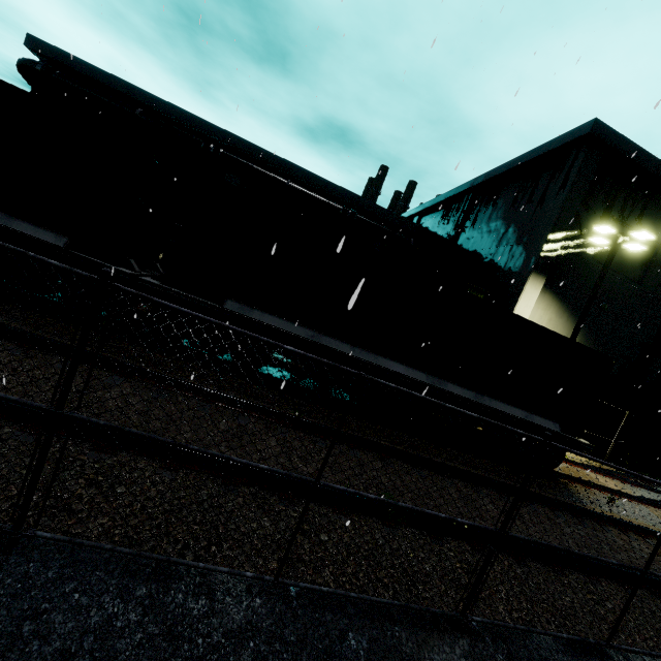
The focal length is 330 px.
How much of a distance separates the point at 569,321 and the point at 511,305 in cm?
400

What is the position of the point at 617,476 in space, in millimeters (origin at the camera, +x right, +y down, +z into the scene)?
(12229, 6236, 14102)

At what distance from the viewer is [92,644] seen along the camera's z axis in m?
2.27

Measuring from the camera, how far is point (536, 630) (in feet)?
12.0

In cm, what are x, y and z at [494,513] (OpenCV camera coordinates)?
(303, 339, 612)

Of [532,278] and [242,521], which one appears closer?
[242,521]

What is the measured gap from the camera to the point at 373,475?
5.70 meters

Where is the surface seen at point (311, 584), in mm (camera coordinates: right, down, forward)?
(-185, 2454, 3199)

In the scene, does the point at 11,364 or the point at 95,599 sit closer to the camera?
the point at 95,599

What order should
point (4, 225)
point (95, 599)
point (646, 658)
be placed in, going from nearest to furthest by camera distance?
1. point (95, 599)
2. point (646, 658)
3. point (4, 225)

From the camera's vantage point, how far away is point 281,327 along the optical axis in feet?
25.6

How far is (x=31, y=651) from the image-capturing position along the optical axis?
2137 mm

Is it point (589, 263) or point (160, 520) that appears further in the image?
point (589, 263)

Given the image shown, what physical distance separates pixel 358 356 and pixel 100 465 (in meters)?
5.77

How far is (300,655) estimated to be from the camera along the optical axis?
2.70 meters

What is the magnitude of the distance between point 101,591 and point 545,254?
2054 centimetres

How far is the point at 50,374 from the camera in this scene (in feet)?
15.8

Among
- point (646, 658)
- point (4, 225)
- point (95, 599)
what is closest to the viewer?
point (95, 599)

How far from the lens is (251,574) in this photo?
294 centimetres

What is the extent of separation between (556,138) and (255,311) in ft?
66.9

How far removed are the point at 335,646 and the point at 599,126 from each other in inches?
889

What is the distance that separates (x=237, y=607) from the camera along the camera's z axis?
2.79 metres

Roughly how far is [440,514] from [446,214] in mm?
31688
